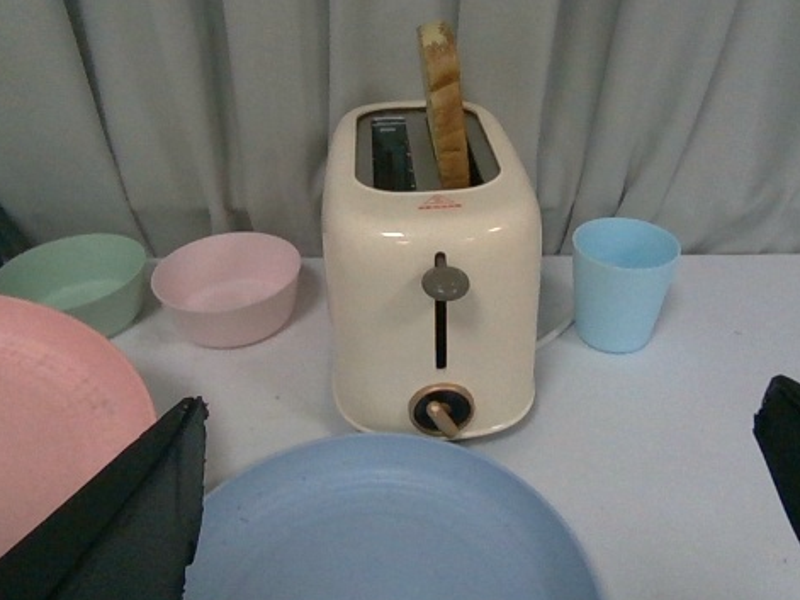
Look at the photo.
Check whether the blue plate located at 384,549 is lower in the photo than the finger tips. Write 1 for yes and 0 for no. 1
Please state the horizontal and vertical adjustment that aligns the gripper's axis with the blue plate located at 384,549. Left by 1.7 centimetres, then down by 25.1 centimetres
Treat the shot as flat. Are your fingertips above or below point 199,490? Above
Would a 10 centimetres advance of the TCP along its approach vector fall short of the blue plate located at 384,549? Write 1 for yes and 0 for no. 1
